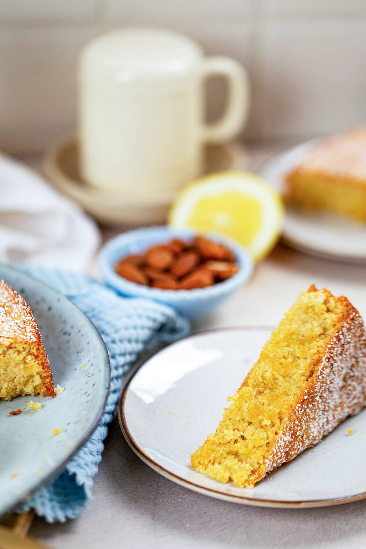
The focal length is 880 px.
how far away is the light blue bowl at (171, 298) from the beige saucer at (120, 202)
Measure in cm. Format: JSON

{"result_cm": 11.5}

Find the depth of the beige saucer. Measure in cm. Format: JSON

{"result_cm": 57.3}

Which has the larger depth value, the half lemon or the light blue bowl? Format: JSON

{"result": "half lemon"}

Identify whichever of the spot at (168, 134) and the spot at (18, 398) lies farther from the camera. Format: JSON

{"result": "spot at (168, 134)"}

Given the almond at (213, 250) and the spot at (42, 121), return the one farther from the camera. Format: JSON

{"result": "spot at (42, 121)"}

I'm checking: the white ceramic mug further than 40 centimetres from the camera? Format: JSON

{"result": true}

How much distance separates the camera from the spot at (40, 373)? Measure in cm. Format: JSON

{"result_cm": 40.3}

